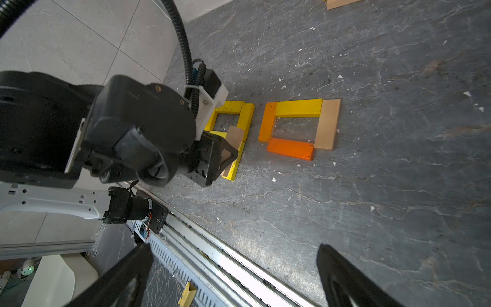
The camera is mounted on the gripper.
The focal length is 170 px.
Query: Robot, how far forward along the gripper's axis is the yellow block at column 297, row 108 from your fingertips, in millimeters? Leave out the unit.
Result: 288
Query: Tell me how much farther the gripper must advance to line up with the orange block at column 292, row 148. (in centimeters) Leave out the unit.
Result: 23.8
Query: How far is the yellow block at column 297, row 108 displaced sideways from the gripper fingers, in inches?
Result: 4.7 to the right
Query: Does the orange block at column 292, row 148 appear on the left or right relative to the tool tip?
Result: right
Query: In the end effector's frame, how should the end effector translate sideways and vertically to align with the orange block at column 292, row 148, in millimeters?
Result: 105 to the right, then 52 down
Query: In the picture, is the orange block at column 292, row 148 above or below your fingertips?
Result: above
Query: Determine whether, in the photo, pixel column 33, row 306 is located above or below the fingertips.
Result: below
